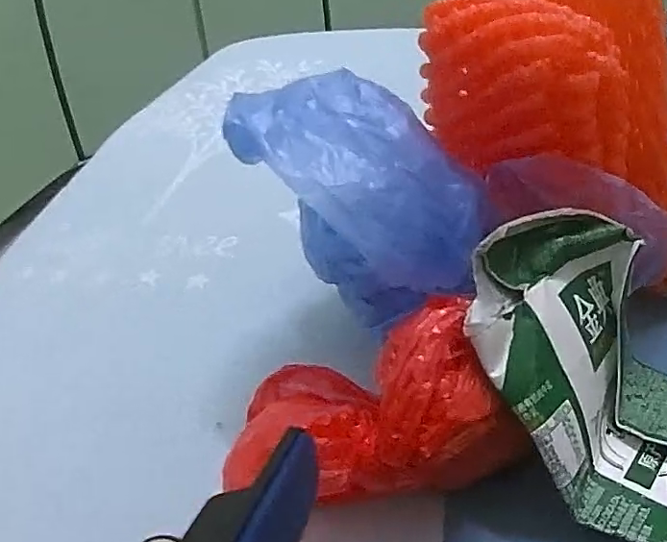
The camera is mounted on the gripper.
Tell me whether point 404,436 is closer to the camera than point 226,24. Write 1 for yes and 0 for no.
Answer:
1
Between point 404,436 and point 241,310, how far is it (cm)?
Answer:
Roughly 12.3 cm
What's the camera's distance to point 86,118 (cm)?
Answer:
Roughly 148.6 cm
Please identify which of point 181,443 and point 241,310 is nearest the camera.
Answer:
Point 181,443
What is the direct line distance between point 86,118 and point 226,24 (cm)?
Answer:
Roughly 48.2 cm
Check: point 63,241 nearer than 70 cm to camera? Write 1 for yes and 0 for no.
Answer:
1
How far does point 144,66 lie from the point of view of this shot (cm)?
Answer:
Roughly 152.1 cm
